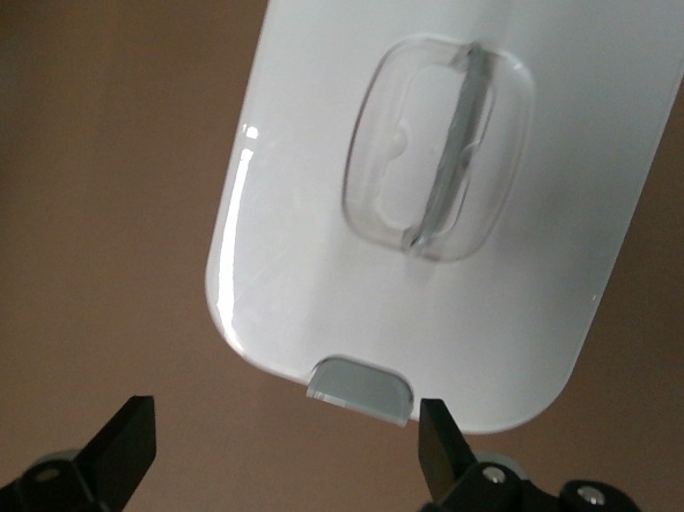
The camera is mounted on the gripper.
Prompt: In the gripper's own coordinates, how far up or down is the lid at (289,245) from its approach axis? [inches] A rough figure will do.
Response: Move the gripper 2 inches up.

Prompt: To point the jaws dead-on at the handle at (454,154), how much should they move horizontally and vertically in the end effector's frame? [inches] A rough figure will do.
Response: It's 4 inches right and 4 inches up.

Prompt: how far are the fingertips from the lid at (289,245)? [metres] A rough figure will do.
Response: It measures 0.13 metres.

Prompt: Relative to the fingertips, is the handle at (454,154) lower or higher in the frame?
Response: The handle at (454,154) is higher in the frame.

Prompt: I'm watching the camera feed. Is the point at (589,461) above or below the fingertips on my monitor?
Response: The point at (589,461) appears below the fingertips in the frame.

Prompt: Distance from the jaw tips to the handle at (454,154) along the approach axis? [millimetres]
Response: 107 millimetres ahead.

